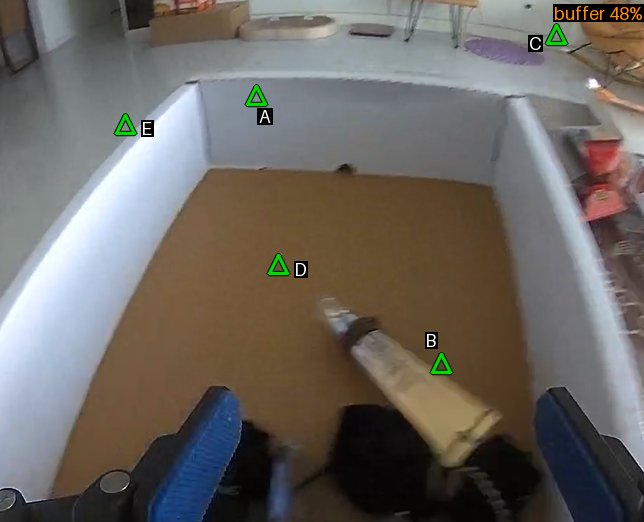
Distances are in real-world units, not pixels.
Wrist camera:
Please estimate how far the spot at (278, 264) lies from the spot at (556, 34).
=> about 2925 mm
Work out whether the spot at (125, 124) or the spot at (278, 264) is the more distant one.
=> the spot at (125, 124)
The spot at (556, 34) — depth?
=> about 2299 mm
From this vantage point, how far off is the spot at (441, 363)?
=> about 262 mm
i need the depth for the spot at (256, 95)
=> about 373 mm
